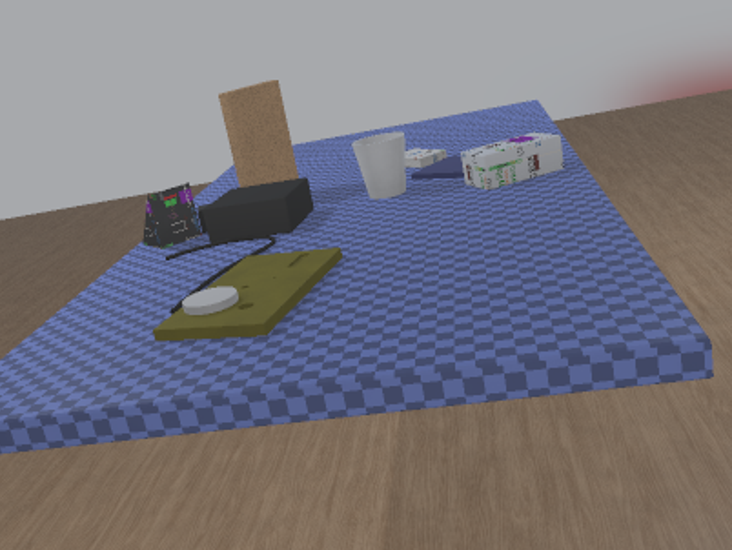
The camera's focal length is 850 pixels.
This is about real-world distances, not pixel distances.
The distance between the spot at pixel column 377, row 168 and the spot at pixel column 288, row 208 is 0.144 m.
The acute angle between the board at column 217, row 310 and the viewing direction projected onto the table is 21°.
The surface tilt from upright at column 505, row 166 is 0°.
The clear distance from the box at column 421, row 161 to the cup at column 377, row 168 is 0.115 m.
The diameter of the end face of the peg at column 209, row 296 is 0.054 m.
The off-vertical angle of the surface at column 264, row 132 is 0°.
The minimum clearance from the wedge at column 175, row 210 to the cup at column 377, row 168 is 0.225 m.
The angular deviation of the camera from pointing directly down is 73°.
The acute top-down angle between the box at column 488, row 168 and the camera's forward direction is 72°.
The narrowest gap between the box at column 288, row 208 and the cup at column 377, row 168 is 0.071 m.
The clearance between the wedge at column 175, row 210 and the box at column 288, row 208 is 0.032 m.
